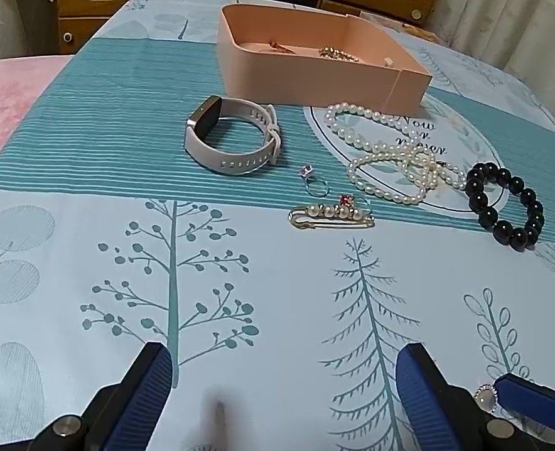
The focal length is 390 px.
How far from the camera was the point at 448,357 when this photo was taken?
0.600 feet

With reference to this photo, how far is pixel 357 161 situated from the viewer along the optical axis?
0.879 feet

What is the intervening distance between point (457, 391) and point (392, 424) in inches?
3.39

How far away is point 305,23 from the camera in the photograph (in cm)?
37.3

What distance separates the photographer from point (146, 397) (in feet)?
0.30

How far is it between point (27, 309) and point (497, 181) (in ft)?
1.18

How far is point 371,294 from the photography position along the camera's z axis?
20.1cm

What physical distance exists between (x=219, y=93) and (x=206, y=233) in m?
0.15

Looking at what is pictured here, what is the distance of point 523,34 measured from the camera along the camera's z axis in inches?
27.15

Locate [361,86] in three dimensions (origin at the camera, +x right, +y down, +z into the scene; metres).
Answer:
(0.070, -0.117, 0.306)

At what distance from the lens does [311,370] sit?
0.17 metres

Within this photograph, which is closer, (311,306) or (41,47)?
(311,306)

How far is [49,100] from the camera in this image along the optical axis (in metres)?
0.26

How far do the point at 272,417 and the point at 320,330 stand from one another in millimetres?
50

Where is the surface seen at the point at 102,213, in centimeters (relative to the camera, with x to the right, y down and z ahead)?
(-9.7, -0.7, 19.9)

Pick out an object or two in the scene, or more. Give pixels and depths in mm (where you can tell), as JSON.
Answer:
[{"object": "black bead bracelet", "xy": [508, 203]}, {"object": "pink box", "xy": [319, 58], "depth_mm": 278}, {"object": "tree-print cloth", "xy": [169, 265], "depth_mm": 188}, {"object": "pearl pin", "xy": [329, 216], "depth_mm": 228}, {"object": "pearl necklace", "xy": [398, 158]}, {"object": "small ring", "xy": [314, 181]}]

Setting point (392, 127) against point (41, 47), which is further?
point (41, 47)
